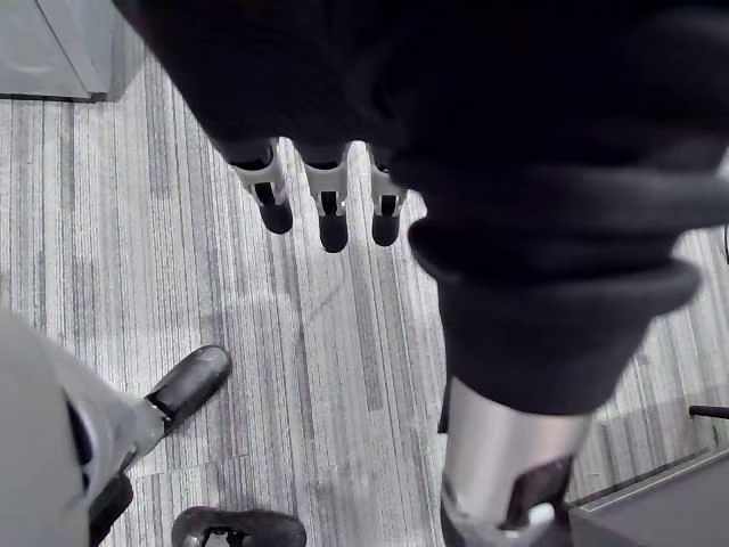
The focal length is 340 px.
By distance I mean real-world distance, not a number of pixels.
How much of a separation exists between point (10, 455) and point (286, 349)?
44.6 centimetres

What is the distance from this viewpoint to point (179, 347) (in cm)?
55.5

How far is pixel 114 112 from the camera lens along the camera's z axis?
1.913 feet

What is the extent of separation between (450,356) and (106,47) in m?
0.761

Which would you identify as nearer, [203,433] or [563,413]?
[563,413]

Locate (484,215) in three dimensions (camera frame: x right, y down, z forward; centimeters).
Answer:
(1.9, -1.2, 6.1)

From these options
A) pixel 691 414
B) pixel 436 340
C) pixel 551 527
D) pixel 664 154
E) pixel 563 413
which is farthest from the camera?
pixel 691 414

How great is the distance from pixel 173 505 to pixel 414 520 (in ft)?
1.294

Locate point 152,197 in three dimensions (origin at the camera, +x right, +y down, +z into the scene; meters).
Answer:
(-0.373, -0.148, 0.579)

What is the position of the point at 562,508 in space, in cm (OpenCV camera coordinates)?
(5.5, 6.5, 10.2)

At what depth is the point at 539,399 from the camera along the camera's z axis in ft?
0.245

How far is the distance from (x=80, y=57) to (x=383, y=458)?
0.780 metres

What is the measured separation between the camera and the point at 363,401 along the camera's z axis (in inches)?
24.17

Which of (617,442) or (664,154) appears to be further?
(617,442)

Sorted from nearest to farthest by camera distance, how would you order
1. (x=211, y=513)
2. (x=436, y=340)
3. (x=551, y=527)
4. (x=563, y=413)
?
1. (x=563, y=413)
2. (x=551, y=527)
3. (x=211, y=513)
4. (x=436, y=340)

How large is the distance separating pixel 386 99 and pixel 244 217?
1.970ft

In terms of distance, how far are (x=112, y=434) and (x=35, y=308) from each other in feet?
1.416

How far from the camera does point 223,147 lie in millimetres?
101

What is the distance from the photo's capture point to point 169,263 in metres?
0.572

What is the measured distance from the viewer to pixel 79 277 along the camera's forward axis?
54.2 centimetres

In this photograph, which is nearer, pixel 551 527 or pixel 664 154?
pixel 664 154

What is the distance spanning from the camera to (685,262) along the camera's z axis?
5.9 cm

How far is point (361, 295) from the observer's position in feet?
2.087
